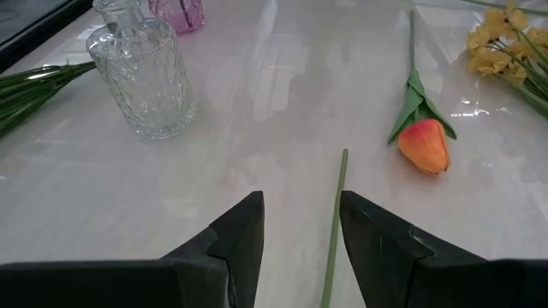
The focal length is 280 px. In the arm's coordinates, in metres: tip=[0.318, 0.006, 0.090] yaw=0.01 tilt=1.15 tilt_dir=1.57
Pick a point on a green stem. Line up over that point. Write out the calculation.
Green stem: pixel (330, 270)
Where the gripper would land: (292, 287)
Error right in the image ≈ 0.024 m
Error up in the image ≈ 0.010 m
Image right, in the arm's axes = (cos(yaw), sin(yaw)) = (cos(0.01), sin(0.01)) = (1.000, 0.010)
Image up, in the arm's axes = (-sin(yaw), cos(yaw)) = (-0.010, 1.000)
Move = error right × image right + error up × image up = 0.024 × (1.000, 0.010) + 0.010 × (-0.010, 1.000) = (0.024, 0.010) m
New position = tip + move = (0.318, 0.006) + (0.024, 0.010) = (0.342, 0.016) m
Length of the move = √(0.024² + 0.010²) = 0.026 m
Lined up already (within 0.02 m)? 0.026 ≥ 0.02, so no
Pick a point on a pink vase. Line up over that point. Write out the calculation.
Pink vase: pixel (181, 12)
Where the gripper would land: (292, 287)
Error right in the image ≈ -0.141 m
Error up in the image ≈ 0.350 m
Image right, in the arm's axes = (cos(yaw), sin(yaw)) = (cos(0.01), sin(0.01)) = (1.000, 0.010)
Image up, in the arm's axes = (-sin(yaw), cos(yaw)) = (-0.010, 1.000)
Move = error right × image right + error up × image up = -0.141 × (1.000, 0.010) + 0.350 × (-0.010, 1.000) = (-0.144, 0.349) m
New position = tip + move = (0.318, 0.006) + (-0.144, 0.349) = (0.174, 0.355) m
Length of the move = √((-0.144)² + 0.349²) = 0.378 m
Lined up already (within 0.02 m)? 0.378 ≥ 0.02, so no
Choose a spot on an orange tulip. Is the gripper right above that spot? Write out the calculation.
Orange tulip: pixel (423, 145)
Where the gripper would land: (292, 287)
Error right in the image ≈ 0.103 m
Error up in the image ≈ 0.091 m
Image right, in the arm's axes = (cos(yaw), sin(yaw)) = (cos(0.01), sin(0.01)) = (1.000, 0.010)
Image up, in the arm's axes = (-sin(yaw), cos(yaw)) = (-0.010, 1.000)
Move = error right × image right + error up × image up = 0.103 × (1.000, 0.010) + 0.091 × (-0.010, 1.000) = (0.102, 0.092) m
New position = tip + move = (0.318, 0.006) + (0.102, 0.092) = (0.420, 0.098) m
Length of the move = √(0.102² + 0.092²) = 0.137 m
Lined up (within 0.02 m)? 0.137 ≥ 0.02, so no
